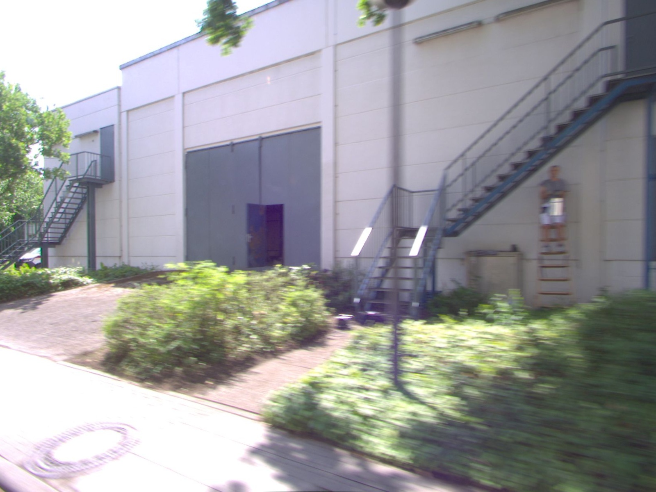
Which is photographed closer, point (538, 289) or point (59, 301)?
point (538, 289)

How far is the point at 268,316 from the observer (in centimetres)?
596

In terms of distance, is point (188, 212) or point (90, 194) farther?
point (90, 194)

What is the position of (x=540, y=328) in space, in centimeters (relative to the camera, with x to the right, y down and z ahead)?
(262, 98, 506)

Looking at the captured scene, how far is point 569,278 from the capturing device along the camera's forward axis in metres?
8.57

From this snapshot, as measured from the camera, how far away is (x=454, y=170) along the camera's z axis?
958 centimetres

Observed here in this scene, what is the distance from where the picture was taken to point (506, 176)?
9030 mm

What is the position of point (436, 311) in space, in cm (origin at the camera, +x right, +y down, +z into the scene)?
(192, 111, 714)

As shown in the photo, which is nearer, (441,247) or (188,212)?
(441,247)

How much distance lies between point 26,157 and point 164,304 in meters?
9.51

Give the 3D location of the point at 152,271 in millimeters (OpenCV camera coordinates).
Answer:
(-6192, 850, 13954)

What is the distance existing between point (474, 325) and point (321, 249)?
19.8ft

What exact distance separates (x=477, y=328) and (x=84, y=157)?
18.3 m

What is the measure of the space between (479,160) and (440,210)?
1.81 meters

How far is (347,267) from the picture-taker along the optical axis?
11169 mm

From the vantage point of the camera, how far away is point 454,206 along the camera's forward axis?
967cm

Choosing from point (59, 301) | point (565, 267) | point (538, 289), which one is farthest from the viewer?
point (59, 301)

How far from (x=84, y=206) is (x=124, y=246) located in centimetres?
319

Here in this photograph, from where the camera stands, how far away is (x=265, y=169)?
12719 millimetres

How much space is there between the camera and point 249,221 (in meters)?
12.1

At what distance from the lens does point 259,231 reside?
489 inches

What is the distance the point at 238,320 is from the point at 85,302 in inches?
216

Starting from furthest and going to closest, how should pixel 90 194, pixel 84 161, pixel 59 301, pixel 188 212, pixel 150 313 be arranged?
pixel 84 161 → pixel 90 194 → pixel 188 212 → pixel 59 301 → pixel 150 313
